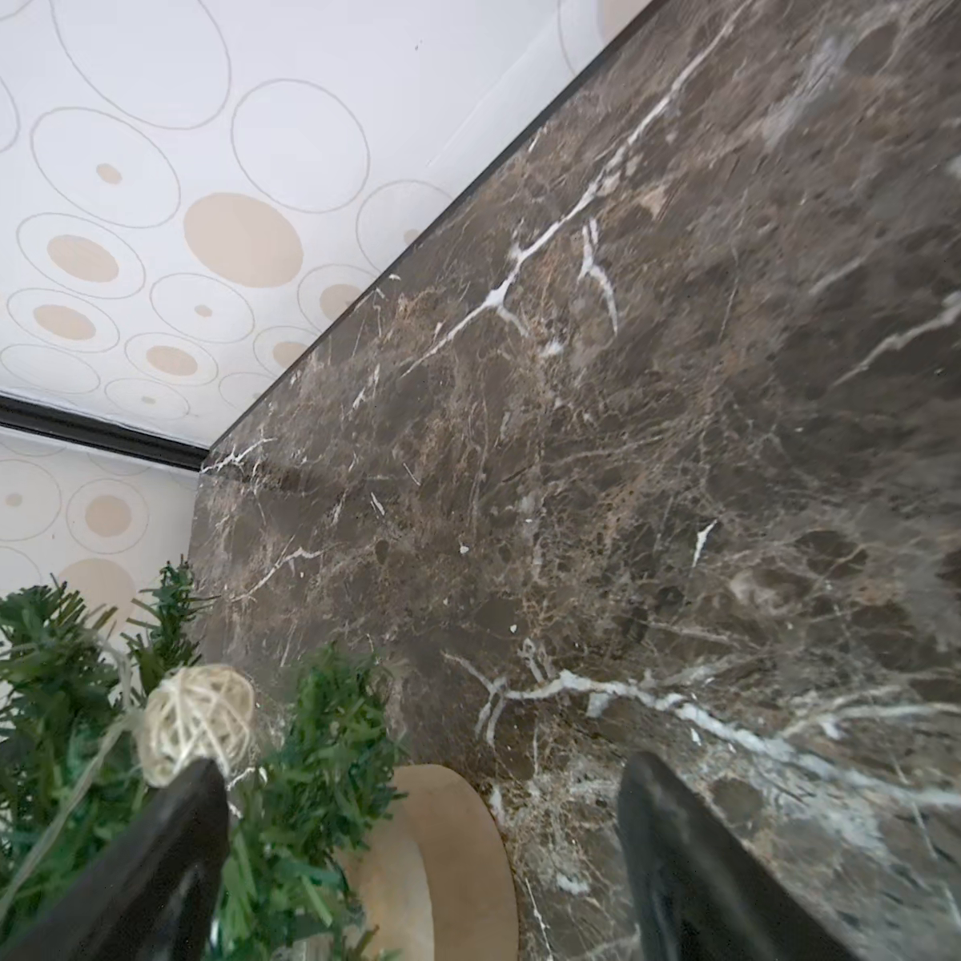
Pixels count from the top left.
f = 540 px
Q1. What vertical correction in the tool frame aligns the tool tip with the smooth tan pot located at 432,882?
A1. 5.9 in down

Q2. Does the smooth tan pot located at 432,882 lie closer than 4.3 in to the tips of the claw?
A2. No

